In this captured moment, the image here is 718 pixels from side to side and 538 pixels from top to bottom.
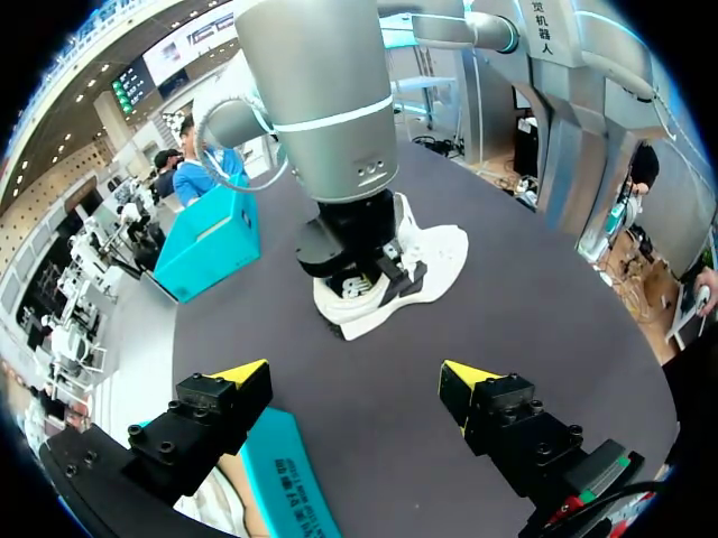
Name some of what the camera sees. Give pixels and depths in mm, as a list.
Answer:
- shoe (432, 260): 361 mm
- box (209, 238): 491 mm

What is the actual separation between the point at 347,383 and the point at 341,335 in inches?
3.38

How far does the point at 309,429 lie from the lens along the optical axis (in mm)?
303

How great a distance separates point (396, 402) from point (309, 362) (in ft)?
0.529

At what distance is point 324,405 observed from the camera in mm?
325

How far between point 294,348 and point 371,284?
0.186m

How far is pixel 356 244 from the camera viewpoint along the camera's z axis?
24.4 cm

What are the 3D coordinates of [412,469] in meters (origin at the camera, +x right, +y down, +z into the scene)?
(0.075, 0.263, 0.234)

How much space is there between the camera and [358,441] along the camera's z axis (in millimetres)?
278

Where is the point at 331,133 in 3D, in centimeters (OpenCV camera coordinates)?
(-1.7, -9.3, 13.7)

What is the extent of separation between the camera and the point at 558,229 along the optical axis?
61.7 cm

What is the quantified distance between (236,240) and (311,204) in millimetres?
258

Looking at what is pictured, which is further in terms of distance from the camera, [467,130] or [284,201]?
[467,130]

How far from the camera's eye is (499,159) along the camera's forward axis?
6.259 feet

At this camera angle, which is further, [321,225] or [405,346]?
[405,346]

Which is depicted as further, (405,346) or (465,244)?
(465,244)

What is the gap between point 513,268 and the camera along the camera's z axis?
0.378 meters

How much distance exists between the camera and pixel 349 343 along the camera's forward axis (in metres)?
0.382
